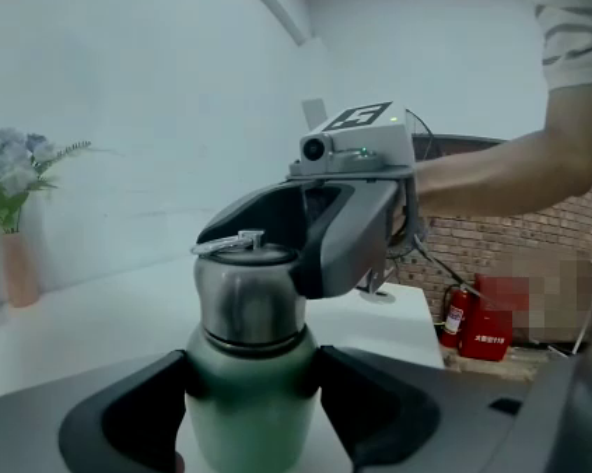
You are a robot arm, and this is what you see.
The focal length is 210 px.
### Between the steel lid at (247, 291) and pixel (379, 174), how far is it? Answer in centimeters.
11.4 cm

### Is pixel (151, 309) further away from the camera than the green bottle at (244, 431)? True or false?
true

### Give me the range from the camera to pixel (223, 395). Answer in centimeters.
8.0 cm

